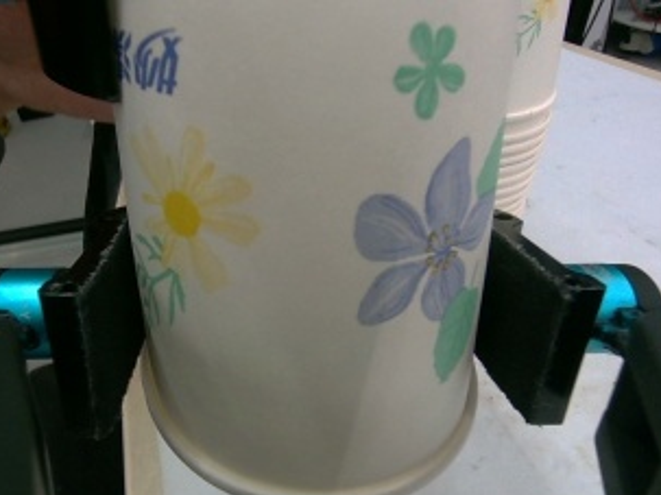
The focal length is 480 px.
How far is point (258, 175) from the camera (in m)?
0.064
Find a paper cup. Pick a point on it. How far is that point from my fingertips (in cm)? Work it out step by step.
Where the fingertips would meet: at (299, 288), depth ≈ 11.2 cm
Paper cup: at (310, 112), depth ≈ 6.0 cm
Ahead = object depth - fingertip depth = 6.0 - 11.2 = -5.2 cm
Right of the fingertips ≈ -0.3 cm
Down from the fingertips ≈ -2.5 cm
Straight-line distance = √(ahead² + right² + down²) = √((-5.2)² + (-0.3)² + (-2.5)²) = 5.8 cm
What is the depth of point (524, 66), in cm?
18.3
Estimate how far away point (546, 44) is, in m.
0.181
